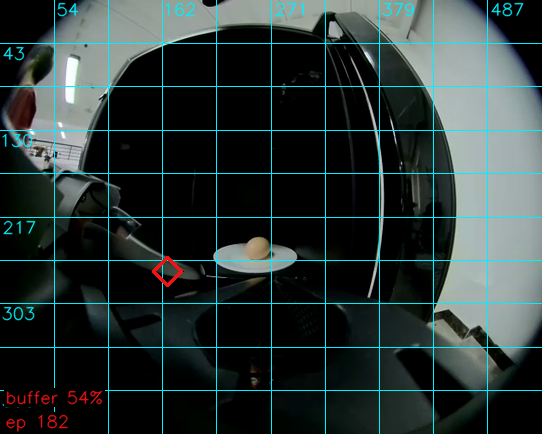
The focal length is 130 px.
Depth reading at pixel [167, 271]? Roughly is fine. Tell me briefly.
I'd estimate 7 cm.

